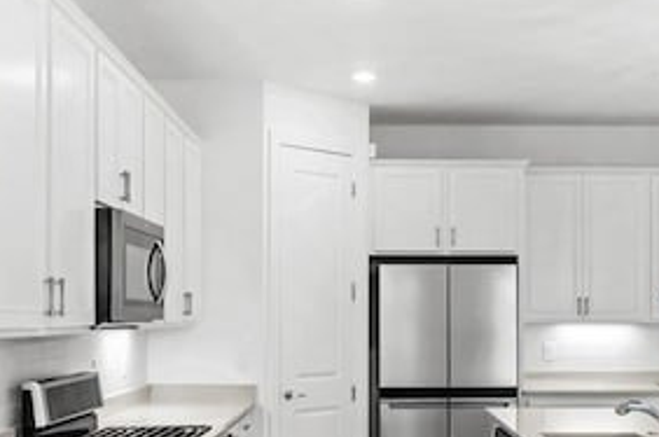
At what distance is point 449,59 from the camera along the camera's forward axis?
494cm

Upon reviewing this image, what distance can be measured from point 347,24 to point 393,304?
6.69 ft

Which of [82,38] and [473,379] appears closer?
[82,38]

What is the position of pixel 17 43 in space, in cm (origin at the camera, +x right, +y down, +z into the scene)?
(-82, -46, 263)

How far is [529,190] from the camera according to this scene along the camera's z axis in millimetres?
6270

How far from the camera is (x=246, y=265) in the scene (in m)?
5.33

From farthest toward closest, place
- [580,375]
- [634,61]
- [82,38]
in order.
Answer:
1. [580,375]
2. [634,61]
3. [82,38]

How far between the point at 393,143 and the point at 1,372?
3769mm

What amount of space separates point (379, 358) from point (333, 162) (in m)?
1.23

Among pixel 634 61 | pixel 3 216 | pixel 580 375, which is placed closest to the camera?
pixel 3 216

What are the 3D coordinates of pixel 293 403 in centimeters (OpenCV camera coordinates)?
(-21, 106, 538)

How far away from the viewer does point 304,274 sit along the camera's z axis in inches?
217

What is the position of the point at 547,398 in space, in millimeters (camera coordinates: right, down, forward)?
(1394, 1145, 5873)

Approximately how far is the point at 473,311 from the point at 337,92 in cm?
157

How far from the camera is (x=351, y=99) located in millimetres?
5818

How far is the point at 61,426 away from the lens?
3525 millimetres

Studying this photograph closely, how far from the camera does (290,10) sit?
4198 millimetres

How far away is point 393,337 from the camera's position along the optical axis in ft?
19.0

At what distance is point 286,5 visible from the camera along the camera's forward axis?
4137 millimetres

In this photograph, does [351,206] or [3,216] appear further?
[351,206]

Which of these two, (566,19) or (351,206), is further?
(351,206)

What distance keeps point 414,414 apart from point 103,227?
2.99 metres

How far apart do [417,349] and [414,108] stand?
1.53 metres
